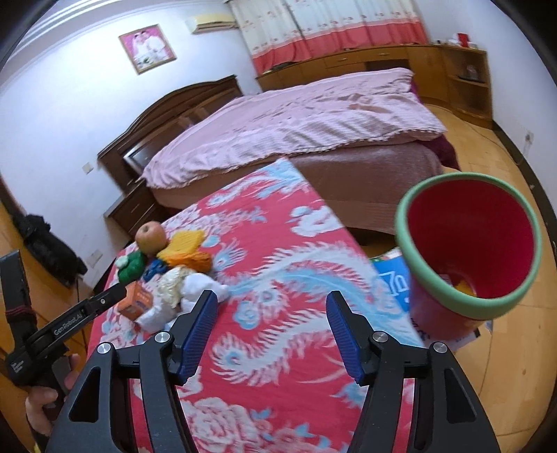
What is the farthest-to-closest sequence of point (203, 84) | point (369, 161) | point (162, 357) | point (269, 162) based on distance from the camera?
1. point (203, 84)
2. point (269, 162)
3. point (369, 161)
4. point (162, 357)

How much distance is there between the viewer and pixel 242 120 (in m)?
1.47

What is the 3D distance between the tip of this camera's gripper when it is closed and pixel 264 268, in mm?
141

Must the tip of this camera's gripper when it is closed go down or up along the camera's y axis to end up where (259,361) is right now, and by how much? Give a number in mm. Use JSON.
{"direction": "down", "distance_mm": 83}

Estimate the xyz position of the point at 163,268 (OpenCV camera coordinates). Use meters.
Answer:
(-0.201, 0.054, 0.355)

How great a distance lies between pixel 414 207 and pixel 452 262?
0.746 feet

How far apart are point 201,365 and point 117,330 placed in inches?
9.33

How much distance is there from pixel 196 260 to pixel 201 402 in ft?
0.61

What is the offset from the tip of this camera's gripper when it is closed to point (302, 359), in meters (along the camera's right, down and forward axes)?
(0.025, 0.073, 0.042)

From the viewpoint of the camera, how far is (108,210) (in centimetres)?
145.4

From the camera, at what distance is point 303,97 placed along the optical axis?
1298 millimetres

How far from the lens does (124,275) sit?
14.64 inches

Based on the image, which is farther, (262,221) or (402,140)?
(402,140)

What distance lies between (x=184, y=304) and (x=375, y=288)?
213 millimetres

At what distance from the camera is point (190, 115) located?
195.7 centimetres

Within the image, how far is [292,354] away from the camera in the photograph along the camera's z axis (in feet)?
0.59

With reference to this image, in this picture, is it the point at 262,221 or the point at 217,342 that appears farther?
the point at 262,221

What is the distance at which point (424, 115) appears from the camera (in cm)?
45.7

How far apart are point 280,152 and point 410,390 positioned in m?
0.79

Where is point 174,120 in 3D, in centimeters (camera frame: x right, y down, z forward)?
(-104.3, -125.1, 184.9)

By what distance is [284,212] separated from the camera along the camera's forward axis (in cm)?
33.4

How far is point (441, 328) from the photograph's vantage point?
26.0 cm

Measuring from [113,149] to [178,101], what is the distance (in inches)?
35.52

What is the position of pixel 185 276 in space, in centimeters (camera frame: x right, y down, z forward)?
(-11.4, 4.9, 26.0)

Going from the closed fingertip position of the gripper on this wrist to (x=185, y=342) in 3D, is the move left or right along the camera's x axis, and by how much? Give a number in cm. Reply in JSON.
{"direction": "left", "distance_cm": 3.6}

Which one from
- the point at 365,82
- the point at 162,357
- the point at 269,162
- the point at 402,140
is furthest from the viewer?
the point at 365,82

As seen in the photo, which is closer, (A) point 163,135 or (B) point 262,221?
(B) point 262,221
